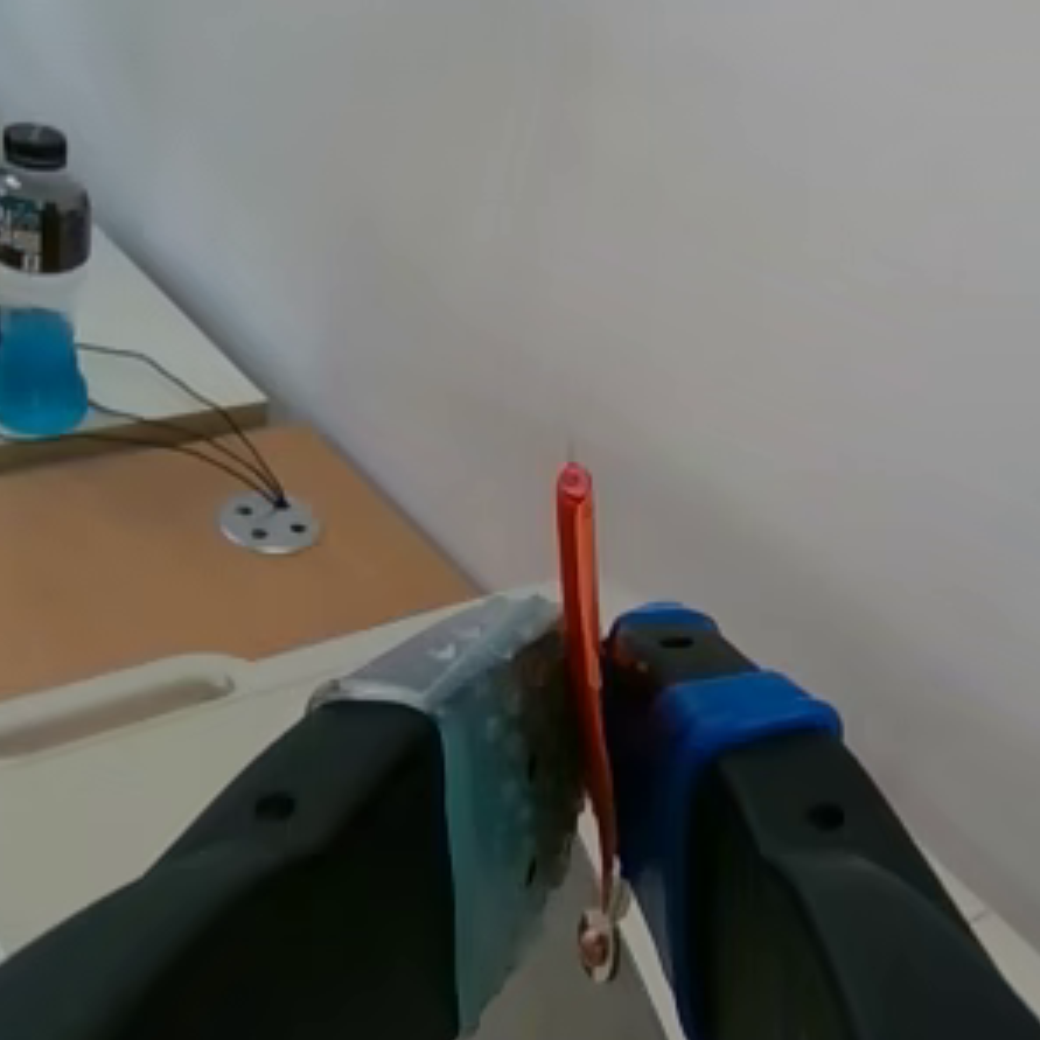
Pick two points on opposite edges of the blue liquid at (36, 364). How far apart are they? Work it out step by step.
Physical span ≈ 9.2 cm
Endpoints: (36, 309), (36, 435)
Span in the image = 435 - 309 = 126 px
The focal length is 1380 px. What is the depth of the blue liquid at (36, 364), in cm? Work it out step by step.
Distance from the camera = focal length * physical span / span in the image = 1380 * 9.2 / 126 = 100.8 cm
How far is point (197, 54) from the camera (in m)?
1.104
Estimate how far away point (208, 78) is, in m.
1.102
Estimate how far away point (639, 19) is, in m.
0.778
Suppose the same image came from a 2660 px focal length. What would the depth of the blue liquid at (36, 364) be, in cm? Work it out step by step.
Distance from the camera = focal length * physical span / span in the image = 2660 * 9.2 / 126 = 194.2 cm
